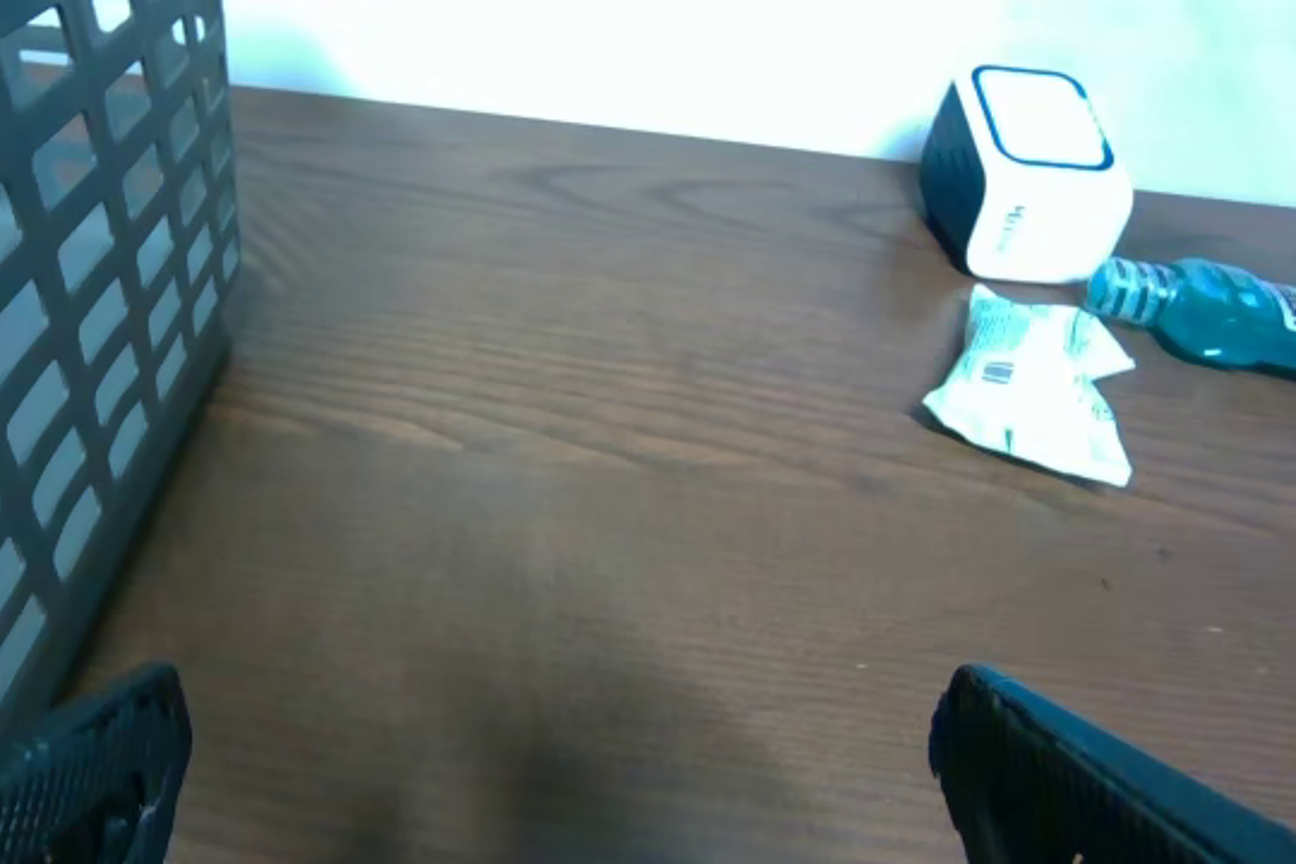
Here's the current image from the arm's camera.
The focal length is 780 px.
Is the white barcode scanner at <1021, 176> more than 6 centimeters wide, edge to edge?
yes

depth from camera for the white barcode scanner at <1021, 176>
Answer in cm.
41.9 centimeters

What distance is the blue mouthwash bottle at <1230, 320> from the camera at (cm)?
39.6 centimeters

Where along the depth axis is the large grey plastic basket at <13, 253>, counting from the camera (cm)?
16.9 centimeters

